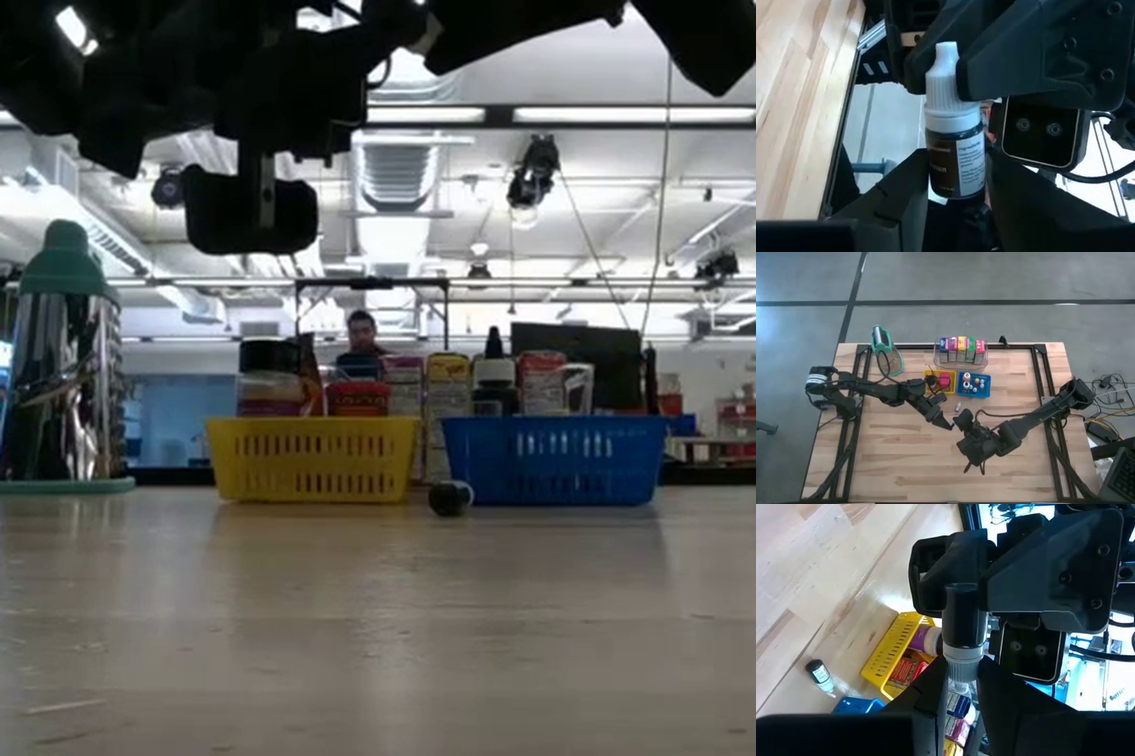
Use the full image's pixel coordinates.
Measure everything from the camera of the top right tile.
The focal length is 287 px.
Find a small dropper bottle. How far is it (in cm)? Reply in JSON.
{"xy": [954, 149], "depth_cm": 8.3}
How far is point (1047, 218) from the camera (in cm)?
6.1
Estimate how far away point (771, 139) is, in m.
0.297
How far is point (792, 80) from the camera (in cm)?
33.6
